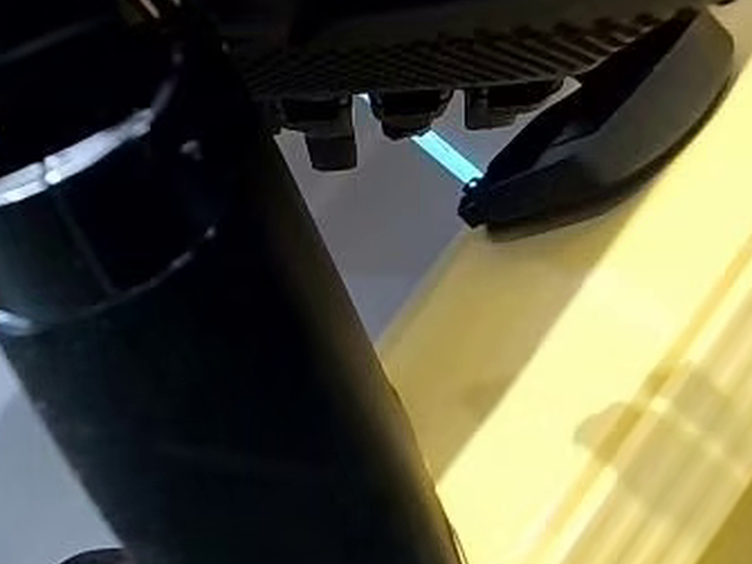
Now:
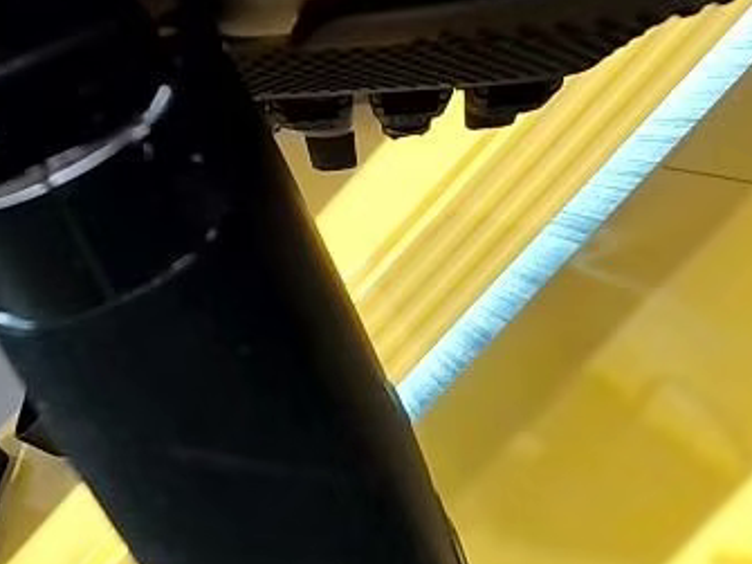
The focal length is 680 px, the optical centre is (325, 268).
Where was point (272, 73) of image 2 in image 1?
on the gripper
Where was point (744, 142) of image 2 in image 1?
out of view
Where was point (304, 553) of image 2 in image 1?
on the gripper
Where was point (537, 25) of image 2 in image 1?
on the gripper
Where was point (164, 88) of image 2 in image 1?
on the gripper
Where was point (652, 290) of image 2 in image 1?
out of view
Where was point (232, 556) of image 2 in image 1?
on the gripper
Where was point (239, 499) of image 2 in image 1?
on the gripper
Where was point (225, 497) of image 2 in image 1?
on the gripper
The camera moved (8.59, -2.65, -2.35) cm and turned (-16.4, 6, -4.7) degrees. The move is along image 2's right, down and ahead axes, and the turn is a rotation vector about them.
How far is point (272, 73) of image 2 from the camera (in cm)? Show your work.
Match in image 1: it moves with the camera, so can't triangulate
Depth ≈ 7.5 cm
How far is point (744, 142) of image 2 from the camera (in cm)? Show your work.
Match in image 1: out of view, so can't triangulate
Depth ≈ 64.3 cm
